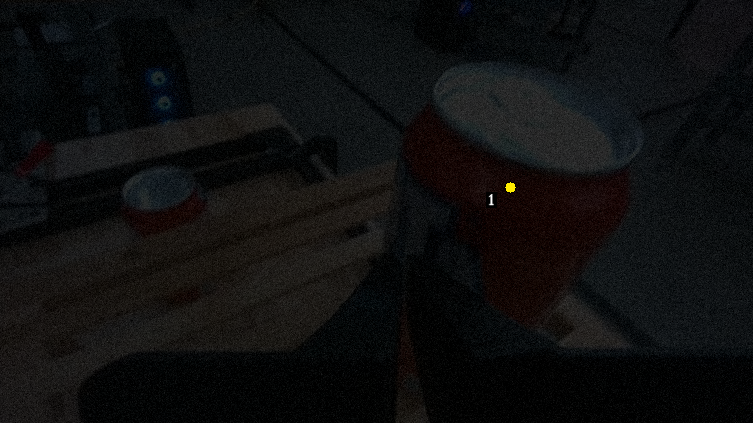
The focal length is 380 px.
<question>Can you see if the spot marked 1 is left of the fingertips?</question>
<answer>No</answer>
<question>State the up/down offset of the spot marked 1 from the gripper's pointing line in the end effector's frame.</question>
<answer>Up by 0.025 m</answer>
